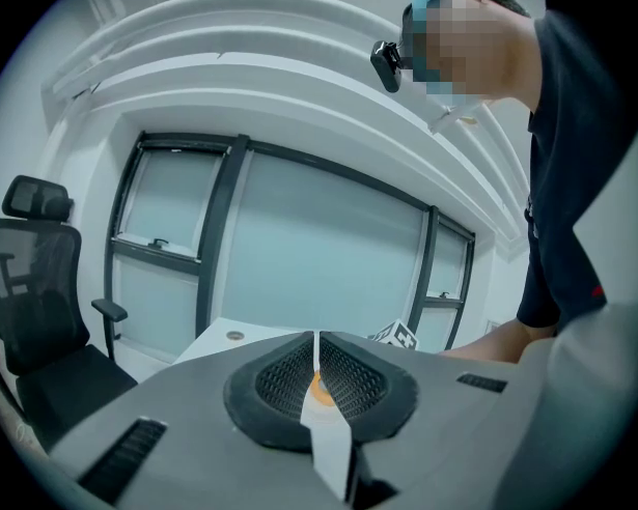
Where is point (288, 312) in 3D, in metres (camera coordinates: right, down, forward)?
(-0.215, 0.414, 1.071)

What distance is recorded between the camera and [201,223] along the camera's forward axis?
2.907ft

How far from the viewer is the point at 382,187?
1.162 m

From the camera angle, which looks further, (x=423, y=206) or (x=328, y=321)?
(x=423, y=206)

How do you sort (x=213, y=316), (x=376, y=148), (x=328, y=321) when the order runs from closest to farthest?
(x=376, y=148), (x=213, y=316), (x=328, y=321)

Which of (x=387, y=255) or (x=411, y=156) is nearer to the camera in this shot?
(x=411, y=156)

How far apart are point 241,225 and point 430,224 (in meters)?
1.617

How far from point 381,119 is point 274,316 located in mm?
1497

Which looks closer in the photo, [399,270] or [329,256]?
[329,256]

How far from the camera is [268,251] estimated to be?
40.23 inches

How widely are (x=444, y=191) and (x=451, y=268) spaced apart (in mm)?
1016

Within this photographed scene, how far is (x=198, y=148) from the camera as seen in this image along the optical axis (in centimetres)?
79.6

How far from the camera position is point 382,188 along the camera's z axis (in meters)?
1.165

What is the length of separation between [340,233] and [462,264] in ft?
5.620

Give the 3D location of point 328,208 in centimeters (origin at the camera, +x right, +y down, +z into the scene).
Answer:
(6.8, -33.7, 111.1)

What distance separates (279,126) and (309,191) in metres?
0.465

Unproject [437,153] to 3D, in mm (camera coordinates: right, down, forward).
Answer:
(876, -748, 878)

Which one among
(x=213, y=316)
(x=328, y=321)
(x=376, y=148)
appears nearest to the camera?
(x=376, y=148)

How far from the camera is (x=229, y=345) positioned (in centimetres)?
43.3

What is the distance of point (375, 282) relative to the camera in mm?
1235

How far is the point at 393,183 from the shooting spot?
1136 mm

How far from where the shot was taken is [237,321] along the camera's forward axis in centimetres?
60.0

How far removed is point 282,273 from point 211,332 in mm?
620
